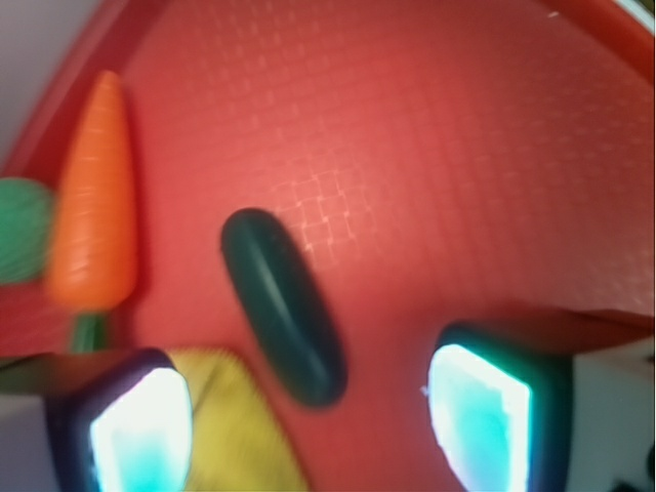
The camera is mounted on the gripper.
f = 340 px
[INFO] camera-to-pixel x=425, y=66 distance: 12.3 cm
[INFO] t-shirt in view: nope
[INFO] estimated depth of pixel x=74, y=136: 13.7 cm
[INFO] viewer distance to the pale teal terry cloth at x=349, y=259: can't see any pale teal terry cloth
